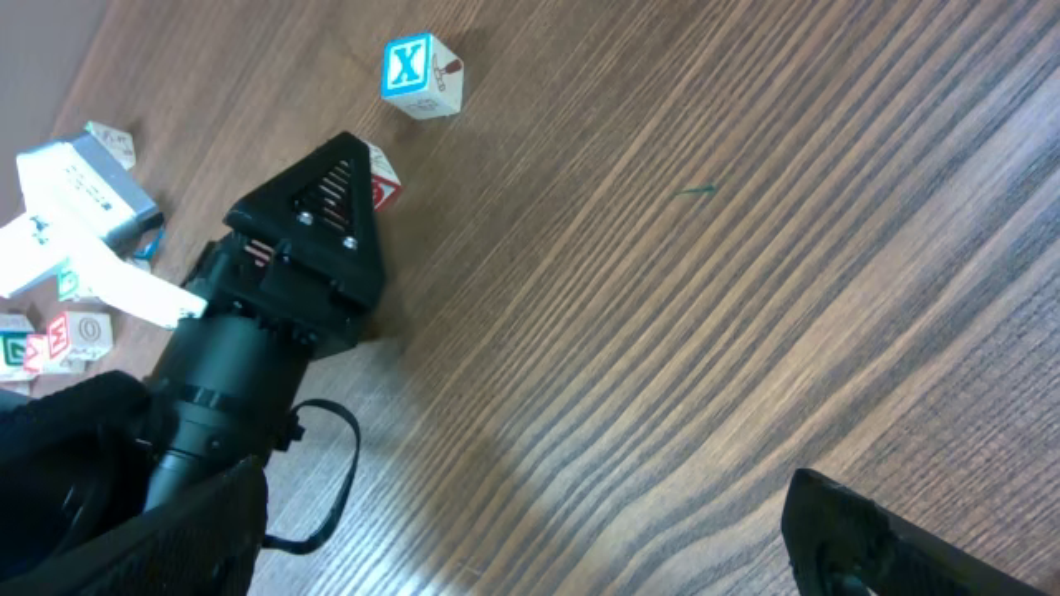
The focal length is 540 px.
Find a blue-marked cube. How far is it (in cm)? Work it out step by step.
Pixel: (421, 65)
Endpoints: (422, 33), (422, 118)
Span in pixels = 118 − 33 = 85 px
Actual span ≈ 4.2 cm
Depth = focal length × actual span ÷ span in pixels = 540 × 4.2 ÷ 85 = 26.7 cm
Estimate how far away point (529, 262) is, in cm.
25.8
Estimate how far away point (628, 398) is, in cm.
23.1
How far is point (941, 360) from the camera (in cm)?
18.3
